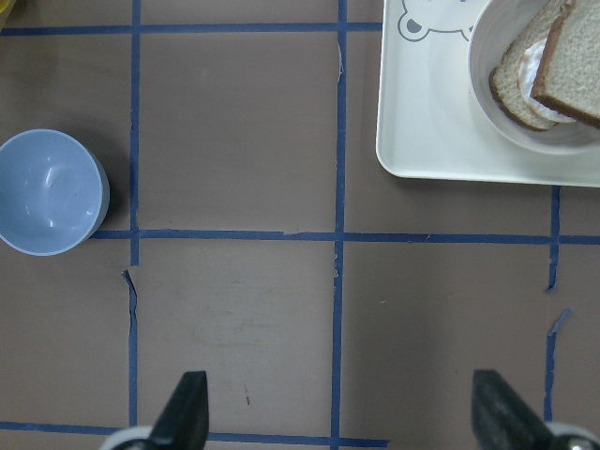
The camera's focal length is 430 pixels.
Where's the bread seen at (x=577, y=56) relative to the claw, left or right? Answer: Right.
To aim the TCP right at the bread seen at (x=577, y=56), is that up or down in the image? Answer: Up.
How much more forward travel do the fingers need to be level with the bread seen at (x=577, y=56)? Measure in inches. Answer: 11.9 in.
